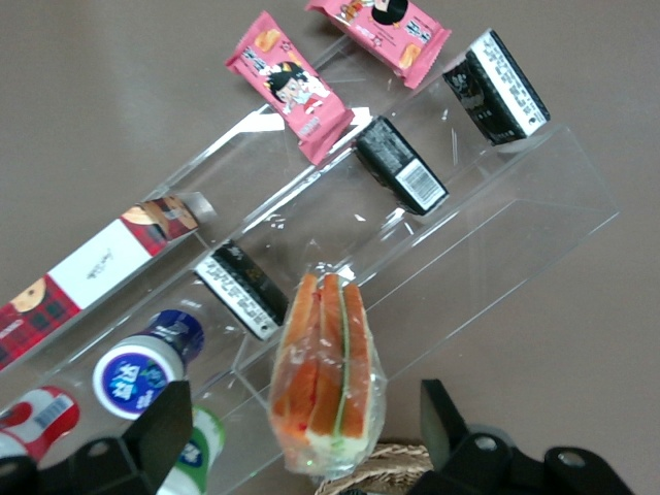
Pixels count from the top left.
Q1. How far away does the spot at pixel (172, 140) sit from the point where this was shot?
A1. Maybe 40.6 centimetres.

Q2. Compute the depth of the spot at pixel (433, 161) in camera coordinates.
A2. It's roughly 41.3 centimetres from the lens.

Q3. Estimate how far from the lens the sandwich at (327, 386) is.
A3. Looks like 19.4 centimetres.

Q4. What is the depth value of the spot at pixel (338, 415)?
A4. It's roughly 18.4 centimetres from the lens.

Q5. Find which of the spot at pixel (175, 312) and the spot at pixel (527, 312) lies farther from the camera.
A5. The spot at pixel (527, 312), by depth.

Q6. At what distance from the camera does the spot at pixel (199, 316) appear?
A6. Estimated at 42.9 centimetres.

